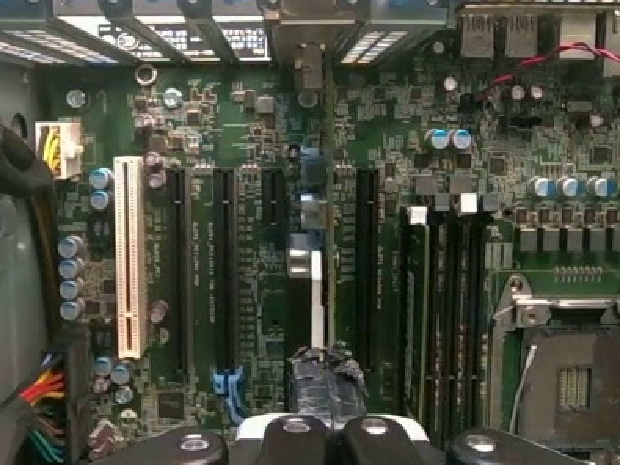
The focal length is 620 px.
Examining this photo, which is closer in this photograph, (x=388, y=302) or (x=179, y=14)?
(x=179, y=14)

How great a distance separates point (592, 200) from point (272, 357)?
0.519 feet

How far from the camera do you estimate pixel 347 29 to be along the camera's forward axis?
0.167m

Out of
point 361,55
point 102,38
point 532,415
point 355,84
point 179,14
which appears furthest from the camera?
point 532,415

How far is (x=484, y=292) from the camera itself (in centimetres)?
27.8

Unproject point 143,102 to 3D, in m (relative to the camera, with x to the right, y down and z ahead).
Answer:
(-0.072, -0.056, 0.261)

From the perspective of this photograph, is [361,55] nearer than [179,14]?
No

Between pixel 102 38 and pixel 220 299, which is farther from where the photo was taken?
pixel 220 299

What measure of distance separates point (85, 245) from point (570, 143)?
8.57 inches

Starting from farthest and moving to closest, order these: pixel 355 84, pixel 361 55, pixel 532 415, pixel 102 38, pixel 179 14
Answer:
1. pixel 532 415
2. pixel 355 84
3. pixel 361 55
4. pixel 102 38
5. pixel 179 14

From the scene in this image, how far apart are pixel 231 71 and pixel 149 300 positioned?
0.107 m

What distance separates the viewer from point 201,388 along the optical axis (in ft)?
0.926

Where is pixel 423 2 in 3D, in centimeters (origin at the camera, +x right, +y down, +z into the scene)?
(2.9, -5.9, 15.4)

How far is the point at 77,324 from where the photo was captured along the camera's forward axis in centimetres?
27.3

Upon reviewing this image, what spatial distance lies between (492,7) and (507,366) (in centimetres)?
15.7

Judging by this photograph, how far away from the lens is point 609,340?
0.285 meters

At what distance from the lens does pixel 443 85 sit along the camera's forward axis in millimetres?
264

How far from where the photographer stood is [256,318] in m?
0.279

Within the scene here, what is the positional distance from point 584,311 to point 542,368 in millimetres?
32

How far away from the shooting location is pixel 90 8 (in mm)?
154

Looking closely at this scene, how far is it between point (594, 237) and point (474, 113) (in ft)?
0.250

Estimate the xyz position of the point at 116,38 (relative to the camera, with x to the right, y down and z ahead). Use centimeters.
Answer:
(-6.3, -6.3, 19.5)

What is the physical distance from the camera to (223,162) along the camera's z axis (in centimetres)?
26.8
